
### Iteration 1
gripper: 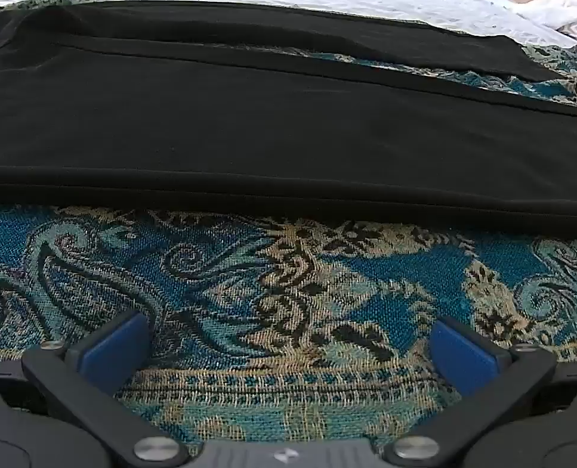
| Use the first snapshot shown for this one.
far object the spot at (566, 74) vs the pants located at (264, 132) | the spot at (566, 74) |

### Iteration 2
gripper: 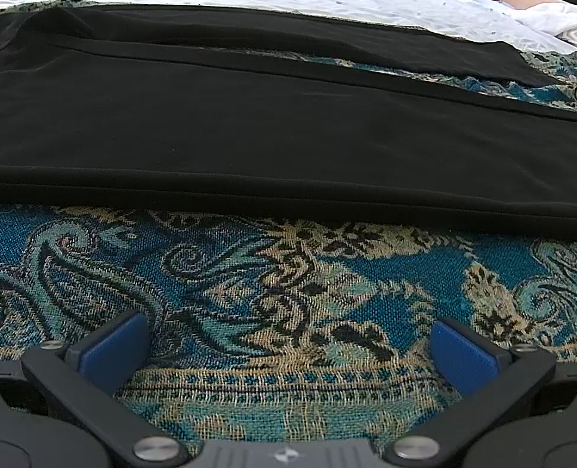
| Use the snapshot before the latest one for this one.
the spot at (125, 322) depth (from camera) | 12 centimeters |
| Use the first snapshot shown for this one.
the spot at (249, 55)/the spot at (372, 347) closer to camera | the spot at (372, 347) |
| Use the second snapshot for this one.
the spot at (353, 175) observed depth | 22 centimeters |
